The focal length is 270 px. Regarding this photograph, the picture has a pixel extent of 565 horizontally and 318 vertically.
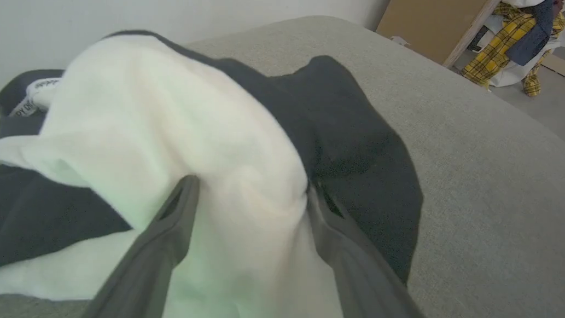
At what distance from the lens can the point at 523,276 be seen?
208mm

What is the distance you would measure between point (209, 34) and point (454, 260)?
502 mm

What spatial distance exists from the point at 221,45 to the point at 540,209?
1.294ft

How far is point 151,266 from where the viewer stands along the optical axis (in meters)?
0.066

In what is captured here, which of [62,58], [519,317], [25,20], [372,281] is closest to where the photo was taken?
[372,281]

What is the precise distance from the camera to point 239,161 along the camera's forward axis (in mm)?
109

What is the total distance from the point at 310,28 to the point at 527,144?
1.143 feet

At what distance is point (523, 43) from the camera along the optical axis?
0.945 metres

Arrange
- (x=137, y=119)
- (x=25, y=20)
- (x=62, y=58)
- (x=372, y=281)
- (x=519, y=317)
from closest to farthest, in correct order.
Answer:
(x=372, y=281), (x=137, y=119), (x=519, y=317), (x=25, y=20), (x=62, y=58)

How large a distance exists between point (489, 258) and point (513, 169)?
5.30 inches

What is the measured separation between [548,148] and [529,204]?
0.452 ft

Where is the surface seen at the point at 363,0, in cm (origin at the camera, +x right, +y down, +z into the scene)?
(24.1, -47.5, 79.8)

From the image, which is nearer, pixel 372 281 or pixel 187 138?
pixel 372 281

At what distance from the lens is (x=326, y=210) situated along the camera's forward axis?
91 millimetres

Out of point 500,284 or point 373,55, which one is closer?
point 500,284

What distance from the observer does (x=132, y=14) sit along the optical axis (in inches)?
14.72

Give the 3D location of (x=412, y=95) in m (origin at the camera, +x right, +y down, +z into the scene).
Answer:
(0.164, -0.081, 0.352)

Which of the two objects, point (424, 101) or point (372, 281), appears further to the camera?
point (424, 101)

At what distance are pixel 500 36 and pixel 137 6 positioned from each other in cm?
117.2

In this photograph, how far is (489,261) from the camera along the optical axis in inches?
8.25

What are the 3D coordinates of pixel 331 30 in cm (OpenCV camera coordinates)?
(8.5, -22.9, 47.7)

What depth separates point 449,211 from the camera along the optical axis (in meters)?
0.231

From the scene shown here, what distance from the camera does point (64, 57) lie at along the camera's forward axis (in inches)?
13.60
